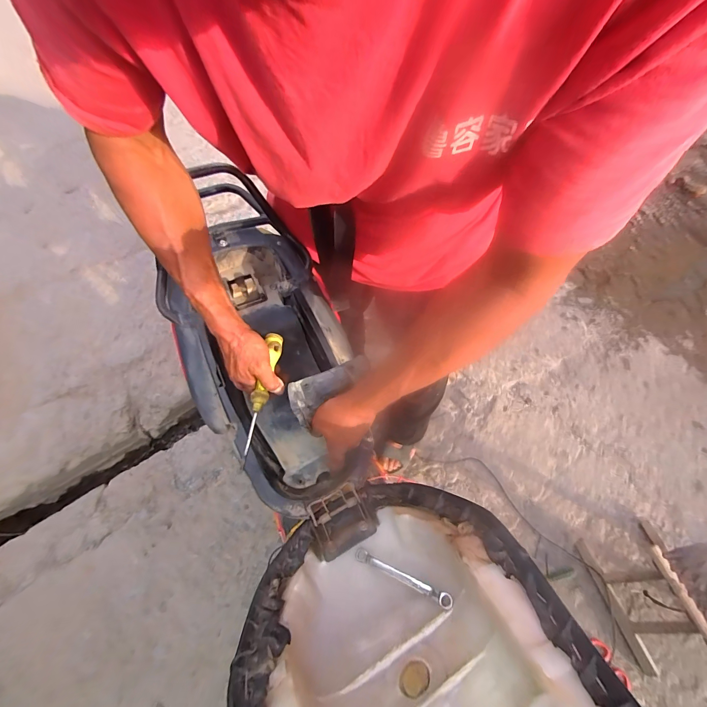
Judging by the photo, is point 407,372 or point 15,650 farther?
point 15,650

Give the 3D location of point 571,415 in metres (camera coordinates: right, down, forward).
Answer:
(0.850, 0.241, 1.233)

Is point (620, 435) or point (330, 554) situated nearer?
point (330, 554)

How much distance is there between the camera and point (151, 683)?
0.839 meters

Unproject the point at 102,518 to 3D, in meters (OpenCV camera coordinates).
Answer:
(-0.850, 0.560, 1.070)

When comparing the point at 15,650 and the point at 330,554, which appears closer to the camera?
the point at 330,554

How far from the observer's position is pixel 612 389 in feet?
4.248

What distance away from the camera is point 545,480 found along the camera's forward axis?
110.3 centimetres

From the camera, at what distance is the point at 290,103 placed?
208 millimetres

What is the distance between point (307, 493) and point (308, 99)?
1.682ft

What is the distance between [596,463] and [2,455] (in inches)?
85.10

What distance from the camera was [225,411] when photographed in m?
0.513

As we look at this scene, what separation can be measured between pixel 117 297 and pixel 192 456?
3.059 ft

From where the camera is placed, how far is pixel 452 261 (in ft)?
1.708

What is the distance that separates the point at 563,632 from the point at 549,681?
1.36 inches

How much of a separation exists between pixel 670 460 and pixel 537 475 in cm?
49.1

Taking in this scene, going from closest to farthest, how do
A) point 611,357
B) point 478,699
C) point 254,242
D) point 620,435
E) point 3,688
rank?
point 478,699, point 254,242, point 3,688, point 620,435, point 611,357

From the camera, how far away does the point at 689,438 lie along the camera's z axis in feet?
3.904

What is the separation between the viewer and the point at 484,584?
29.5 centimetres

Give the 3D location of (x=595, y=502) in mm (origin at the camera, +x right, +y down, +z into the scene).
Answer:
(813, 500, 1062)

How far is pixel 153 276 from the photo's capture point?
1.681m

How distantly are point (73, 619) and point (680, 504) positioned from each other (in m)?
1.928

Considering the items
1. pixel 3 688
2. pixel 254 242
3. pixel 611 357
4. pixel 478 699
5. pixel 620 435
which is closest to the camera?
pixel 478 699
